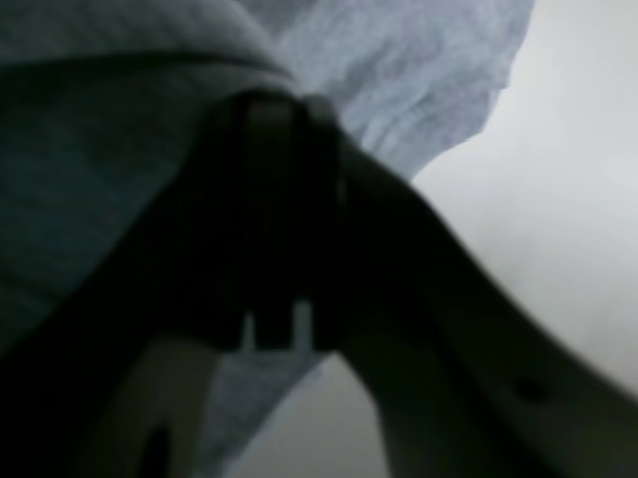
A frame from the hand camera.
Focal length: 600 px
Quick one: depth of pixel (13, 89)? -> It's about 12.2 centimeters away.
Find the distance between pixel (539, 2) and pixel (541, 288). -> The distance is about 17.5 centimeters.
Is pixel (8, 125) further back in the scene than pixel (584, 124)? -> Nope
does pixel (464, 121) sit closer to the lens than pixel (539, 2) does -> Yep
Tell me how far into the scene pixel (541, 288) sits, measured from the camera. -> It's roughly 38.3 centimeters from the lens.
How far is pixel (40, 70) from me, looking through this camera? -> I'd say 12.3 centimeters.
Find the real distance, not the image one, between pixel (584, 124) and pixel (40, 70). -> About 33.3 centimeters, straight-line.
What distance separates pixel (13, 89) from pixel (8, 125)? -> roughly 0.8 centimeters
